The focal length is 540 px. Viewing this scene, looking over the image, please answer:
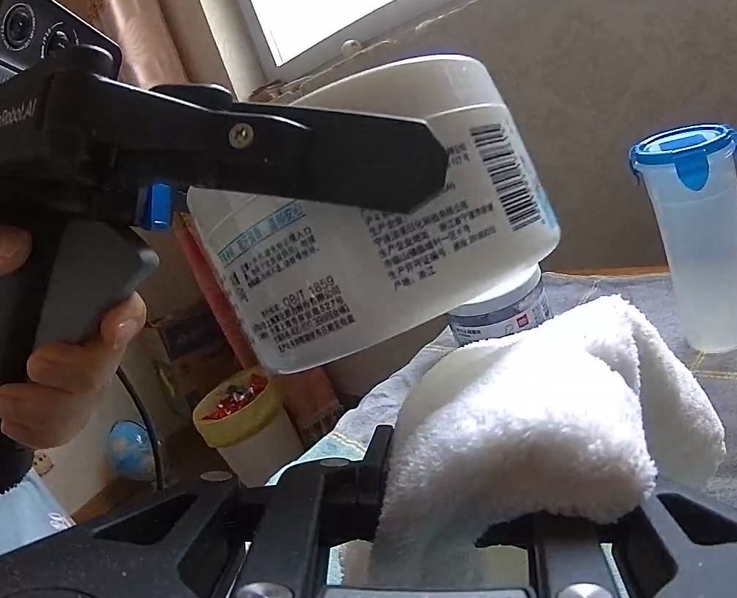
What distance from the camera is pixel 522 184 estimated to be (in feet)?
0.396

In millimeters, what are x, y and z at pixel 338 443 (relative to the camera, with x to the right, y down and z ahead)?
(-28, 129, 476)

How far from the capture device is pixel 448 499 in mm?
80

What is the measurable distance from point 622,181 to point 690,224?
43.2cm

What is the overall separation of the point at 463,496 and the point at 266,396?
4.530ft

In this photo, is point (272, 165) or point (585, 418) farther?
point (272, 165)

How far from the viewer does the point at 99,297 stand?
16.5 centimetres

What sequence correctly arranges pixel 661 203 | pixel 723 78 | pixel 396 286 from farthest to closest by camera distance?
1. pixel 723 78
2. pixel 661 203
3. pixel 396 286

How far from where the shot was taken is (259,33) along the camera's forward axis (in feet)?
4.033

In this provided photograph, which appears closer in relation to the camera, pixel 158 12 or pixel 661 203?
pixel 661 203

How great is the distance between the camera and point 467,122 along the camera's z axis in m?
0.115

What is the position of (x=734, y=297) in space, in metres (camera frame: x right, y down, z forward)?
(0.269, -0.003, 0.338)

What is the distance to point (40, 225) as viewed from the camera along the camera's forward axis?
159mm

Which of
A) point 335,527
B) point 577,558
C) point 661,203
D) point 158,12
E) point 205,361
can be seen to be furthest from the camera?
point 205,361

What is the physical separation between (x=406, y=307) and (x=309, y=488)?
0.148 ft

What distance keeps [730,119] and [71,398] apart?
0.735m

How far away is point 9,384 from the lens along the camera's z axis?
161 mm

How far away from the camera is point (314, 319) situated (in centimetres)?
12.0

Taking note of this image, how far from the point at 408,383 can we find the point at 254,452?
1008 millimetres

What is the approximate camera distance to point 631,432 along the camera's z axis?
75 millimetres

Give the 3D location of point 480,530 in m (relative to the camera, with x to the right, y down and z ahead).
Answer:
(0.017, 0.037, 0.080)

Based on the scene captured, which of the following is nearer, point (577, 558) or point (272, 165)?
point (577, 558)

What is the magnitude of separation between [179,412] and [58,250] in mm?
1652
